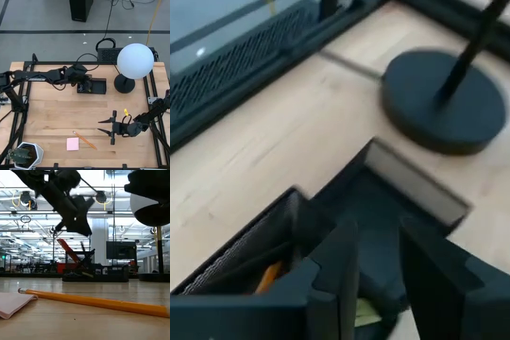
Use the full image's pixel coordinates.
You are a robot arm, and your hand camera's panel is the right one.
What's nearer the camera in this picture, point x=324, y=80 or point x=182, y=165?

point x=182, y=165

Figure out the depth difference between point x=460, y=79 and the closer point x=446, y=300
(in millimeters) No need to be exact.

269 mm

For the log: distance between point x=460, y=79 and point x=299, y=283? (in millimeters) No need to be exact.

330 mm

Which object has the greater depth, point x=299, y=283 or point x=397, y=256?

point x=397, y=256

